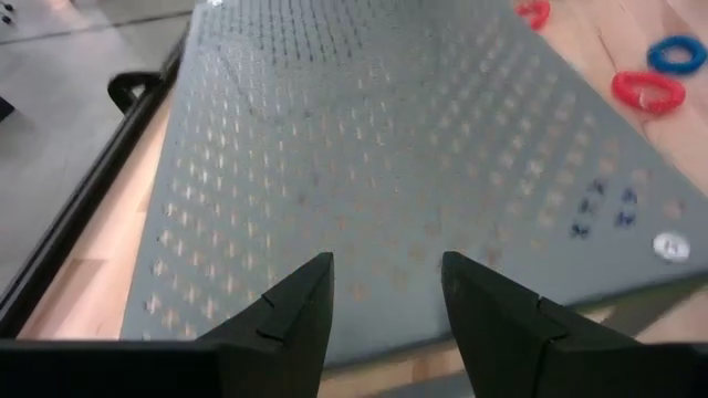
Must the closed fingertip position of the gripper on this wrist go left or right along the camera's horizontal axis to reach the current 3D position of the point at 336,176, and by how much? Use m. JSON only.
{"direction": "left", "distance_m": 0.019}

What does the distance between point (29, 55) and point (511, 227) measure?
4.256 m

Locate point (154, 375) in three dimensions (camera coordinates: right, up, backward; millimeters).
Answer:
(-20, -17, -35)

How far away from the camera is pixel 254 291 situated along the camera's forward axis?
0.431 ft

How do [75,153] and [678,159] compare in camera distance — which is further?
[75,153]

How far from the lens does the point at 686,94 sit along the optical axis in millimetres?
316

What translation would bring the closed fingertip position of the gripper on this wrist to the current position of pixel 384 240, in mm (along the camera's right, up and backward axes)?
(0, 5, -24)

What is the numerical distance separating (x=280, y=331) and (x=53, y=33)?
4.478 m

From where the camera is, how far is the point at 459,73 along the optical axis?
0.185 metres

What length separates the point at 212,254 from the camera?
145mm

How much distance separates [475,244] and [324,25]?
0.640ft

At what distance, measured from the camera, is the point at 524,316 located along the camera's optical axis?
0.067 meters

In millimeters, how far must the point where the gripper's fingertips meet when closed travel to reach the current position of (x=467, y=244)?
33

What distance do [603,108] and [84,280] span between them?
0.412 metres

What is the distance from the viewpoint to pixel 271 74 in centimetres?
22.1

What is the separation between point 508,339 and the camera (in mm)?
70

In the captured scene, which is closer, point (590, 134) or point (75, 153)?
point (590, 134)

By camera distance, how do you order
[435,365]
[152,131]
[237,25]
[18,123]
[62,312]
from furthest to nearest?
[18,123], [152,131], [62,312], [237,25], [435,365]

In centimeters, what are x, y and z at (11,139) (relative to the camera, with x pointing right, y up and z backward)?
(-221.9, 40.0, -227.9)

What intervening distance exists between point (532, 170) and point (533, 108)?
0.121ft

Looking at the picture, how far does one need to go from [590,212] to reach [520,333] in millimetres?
80

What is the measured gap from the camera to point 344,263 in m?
0.131

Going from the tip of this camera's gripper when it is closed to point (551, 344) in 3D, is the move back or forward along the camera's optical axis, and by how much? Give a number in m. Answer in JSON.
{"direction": "back", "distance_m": 0.052}

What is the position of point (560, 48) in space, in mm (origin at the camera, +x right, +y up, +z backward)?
(223, 169, -389)

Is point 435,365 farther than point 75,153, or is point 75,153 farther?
point 75,153

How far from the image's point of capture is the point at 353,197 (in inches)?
5.89

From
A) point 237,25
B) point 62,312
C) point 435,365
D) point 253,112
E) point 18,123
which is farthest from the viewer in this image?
point 18,123
